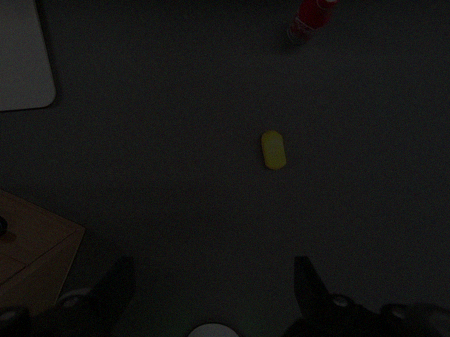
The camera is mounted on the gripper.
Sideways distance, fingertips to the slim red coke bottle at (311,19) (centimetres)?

Right 13.3 cm.

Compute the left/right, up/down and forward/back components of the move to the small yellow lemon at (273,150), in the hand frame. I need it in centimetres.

Right 9.6 cm, then up 4.0 cm, then forward 39.1 cm.

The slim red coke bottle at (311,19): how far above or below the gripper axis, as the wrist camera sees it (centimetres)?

Up 24.4 cm.

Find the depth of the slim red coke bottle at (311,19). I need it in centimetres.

40.3 cm.

